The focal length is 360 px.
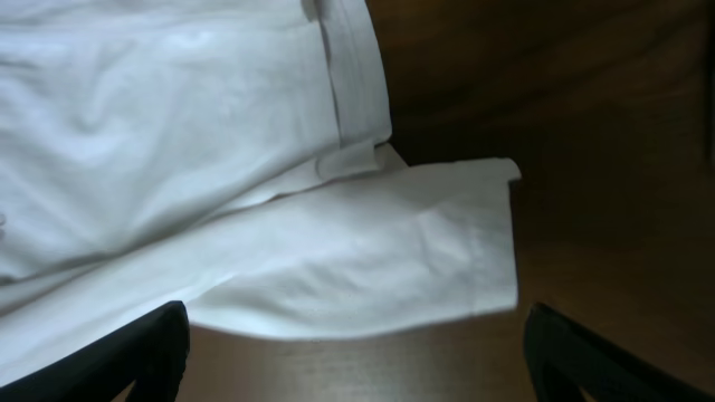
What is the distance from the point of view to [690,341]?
0.171 m

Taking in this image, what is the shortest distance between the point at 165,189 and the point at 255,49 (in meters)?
0.102

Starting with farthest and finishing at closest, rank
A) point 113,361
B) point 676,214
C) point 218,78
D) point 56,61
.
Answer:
point 56,61 → point 218,78 → point 676,214 → point 113,361

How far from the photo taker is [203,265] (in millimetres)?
211

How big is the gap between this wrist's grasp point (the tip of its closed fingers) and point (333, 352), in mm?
118

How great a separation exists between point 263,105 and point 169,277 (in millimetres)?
116

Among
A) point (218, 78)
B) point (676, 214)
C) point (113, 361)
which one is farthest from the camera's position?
point (218, 78)

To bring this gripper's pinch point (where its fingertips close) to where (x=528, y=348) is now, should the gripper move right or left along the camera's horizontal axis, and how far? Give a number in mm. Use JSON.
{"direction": "right", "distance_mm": 46}

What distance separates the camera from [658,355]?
17.3 cm

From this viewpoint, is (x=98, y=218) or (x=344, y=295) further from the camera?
(x=98, y=218)

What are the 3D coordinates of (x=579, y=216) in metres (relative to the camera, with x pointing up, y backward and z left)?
(-0.008, -0.183, -0.115)

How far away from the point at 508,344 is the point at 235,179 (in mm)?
177

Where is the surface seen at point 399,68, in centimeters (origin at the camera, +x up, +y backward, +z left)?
(7.4, -20.4, -2.5)

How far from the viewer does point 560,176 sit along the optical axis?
186mm

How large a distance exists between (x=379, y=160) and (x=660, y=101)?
0.473ft

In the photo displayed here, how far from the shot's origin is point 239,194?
0.215m

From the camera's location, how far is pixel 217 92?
222mm

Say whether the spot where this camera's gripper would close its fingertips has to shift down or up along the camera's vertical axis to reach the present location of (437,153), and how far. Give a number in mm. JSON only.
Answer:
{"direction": "up", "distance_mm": 60}

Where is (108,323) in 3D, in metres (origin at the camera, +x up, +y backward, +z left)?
(-0.075, -0.218, 0.149)

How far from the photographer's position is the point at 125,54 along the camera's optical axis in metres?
0.236

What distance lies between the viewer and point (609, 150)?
18.3 cm

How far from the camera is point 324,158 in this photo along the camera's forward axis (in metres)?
0.207

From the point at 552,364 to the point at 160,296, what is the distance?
0.210 m

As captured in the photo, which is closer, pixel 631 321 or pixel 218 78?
pixel 631 321

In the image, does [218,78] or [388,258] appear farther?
[218,78]

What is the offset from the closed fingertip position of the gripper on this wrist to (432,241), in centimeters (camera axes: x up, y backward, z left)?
(1.3, -9.6, -4.1)

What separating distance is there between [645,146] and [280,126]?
193mm
